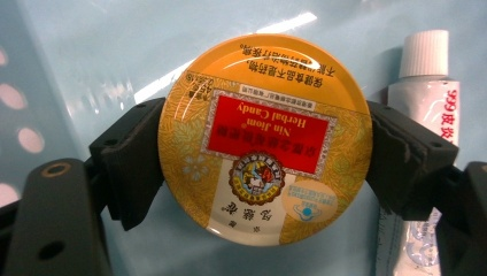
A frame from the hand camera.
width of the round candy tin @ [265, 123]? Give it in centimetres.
6.5 cm
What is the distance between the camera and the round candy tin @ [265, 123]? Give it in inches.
2.9 in
